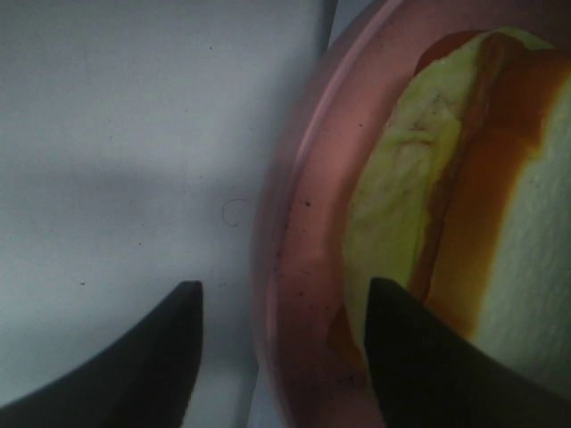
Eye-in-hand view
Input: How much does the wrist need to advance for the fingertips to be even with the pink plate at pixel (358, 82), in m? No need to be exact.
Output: 0.06
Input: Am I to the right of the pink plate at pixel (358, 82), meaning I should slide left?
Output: No.
